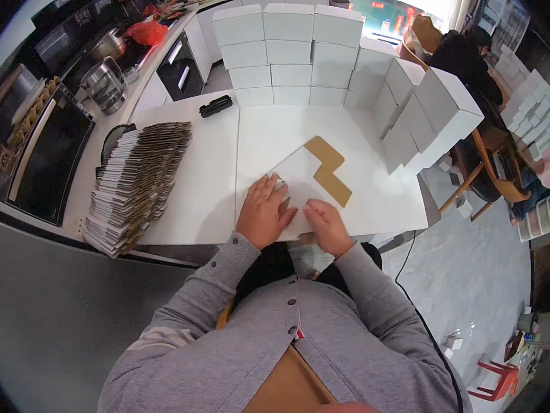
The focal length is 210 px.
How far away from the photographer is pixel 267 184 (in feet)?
1.676

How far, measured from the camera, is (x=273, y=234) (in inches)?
18.30

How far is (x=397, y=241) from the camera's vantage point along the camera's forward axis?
0.864 meters

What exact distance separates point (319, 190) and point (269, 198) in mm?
140

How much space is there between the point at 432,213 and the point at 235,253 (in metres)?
0.906

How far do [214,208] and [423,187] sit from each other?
0.966 meters

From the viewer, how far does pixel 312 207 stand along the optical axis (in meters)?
0.431

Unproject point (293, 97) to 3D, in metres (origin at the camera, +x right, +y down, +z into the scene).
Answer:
(0.063, -0.356, 0.625)

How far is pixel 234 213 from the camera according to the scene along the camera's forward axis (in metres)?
0.523

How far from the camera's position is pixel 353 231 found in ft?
1.687

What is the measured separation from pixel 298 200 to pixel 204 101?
0.466 meters

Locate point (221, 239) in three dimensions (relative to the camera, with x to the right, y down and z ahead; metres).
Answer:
(-0.130, 0.080, 0.495)

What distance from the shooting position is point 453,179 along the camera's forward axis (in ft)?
4.877

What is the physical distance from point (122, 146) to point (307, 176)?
504 mm

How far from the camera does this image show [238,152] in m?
0.579

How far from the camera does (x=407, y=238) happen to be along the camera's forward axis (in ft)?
2.615

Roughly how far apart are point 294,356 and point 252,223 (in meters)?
0.283

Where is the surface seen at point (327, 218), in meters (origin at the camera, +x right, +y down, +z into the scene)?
(0.105, 0.024, 0.411)
